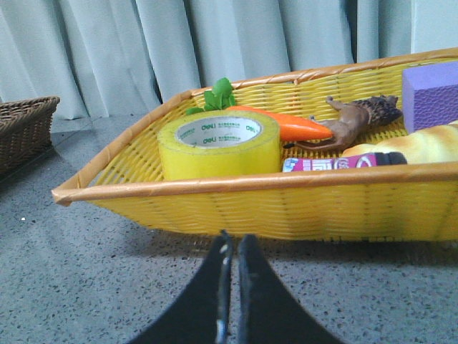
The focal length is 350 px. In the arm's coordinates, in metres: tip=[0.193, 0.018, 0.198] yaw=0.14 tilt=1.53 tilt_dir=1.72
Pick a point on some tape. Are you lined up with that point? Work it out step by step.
Tape: at (220, 150)
Where the gripper would land if lowered straight down: below the picture
Offset right in the picture: about -0.011 m
Offset up in the picture: about 0.164 m
Picture right, in the arm's axes = (cos(yaw), sin(yaw)) = (cos(0.14), sin(0.14)) = (0.990, 0.140)
Picture up, in the arm's axes = (-sin(yaw), cos(yaw)) = (-0.140, 0.990)
Move = offset right * picture right + offset up * picture up = -0.011 * (0.990, 0.140) + 0.164 * (-0.140, 0.990) = (-0.034, 0.161) m
Target = tip + move = (0.193, 0.018) + (-0.034, 0.161) = (0.159, 0.179) m
Distance to move = sqrt((-0.034)^2 + 0.161^2) = 0.165 m
Lined up (within 0.02 m)? 0.165 >= 0.02, so no
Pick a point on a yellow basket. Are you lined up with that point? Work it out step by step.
Yellow basket: at (406, 202)
Where the gripper would land if lowered straight down: below the picture
Offset right in the picture: about 0.089 m
Offset up in the picture: about 0.069 m
Picture right, in the arm's axes = (cos(yaw), sin(yaw)) = (cos(0.14), sin(0.14)) = (0.990, 0.140)
Picture up, in the arm's axes = (-sin(yaw), cos(yaw)) = (-0.140, 0.990)
Move = offset right * picture right + offset up * picture up = 0.089 * (0.990, 0.140) + 0.069 * (-0.140, 0.990) = (0.078, 0.081) m
Target = tip + move = (0.193, 0.018) + (0.078, 0.081) = (0.271, 0.099) m
Distance to move = sqrt(0.078^2 + 0.081^2) = 0.112 m
Lined up (within 0.02 m)? 0.112 >= 0.02, so no
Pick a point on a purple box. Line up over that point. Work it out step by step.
Purple box: at (430, 85)
Where the gripper would land if lowered straight down: below the picture
Offset right in the picture: about 0.177 m
Offset up in the picture: about 0.213 m
Picture right, in the arm's axes = (cos(yaw), sin(yaw)) = (cos(0.14), sin(0.14)) = (0.990, 0.140)
Picture up, in the arm's axes = (-sin(yaw), cos(yaw)) = (-0.140, 0.990)
Move = offset right * picture right + offset up * picture up = 0.177 * (0.990, 0.140) + 0.213 * (-0.140, 0.990) = (0.145, 0.236) m
Target = tip + move = (0.193, 0.018) + (0.145, 0.236) = (0.338, 0.254) m
Distance to move = sqrt(0.145^2 + 0.236^2) = 0.277 m
Lined up before the move (within 0.02 m)? 0.277 >= 0.02, so no
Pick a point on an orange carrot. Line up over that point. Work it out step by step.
Orange carrot: at (296, 128)
Where the gripper would land if lowered straight down: below the picture
Offset right in the picture: about 0.062 m
Offset up in the picture: about 0.248 m
Picture right, in the arm's axes = (cos(yaw), sin(yaw)) = (cos(0.14), sin(0.14)) = (0.990, 0.140)
Picture up, in the arm's axes = (-sin(yaw), cos(yaw)) = (-0.140, 0.990)
Move = offset right * picture right + offset up * picture up = 0.062 * (0.990, 0.140) + 0.248 * (-0.140, 0.990) = (0.027, 0.254) m
Target = tip + move = (0.193, 0.018) + (0.027, 0.254) = (0.220, 0.272) m
Distance to move = sqrt(0.027^2 + 0.254^2) = 0.255 m
Lined up before the move (within 0.02 m)? 0.255 >= 0.02, so no
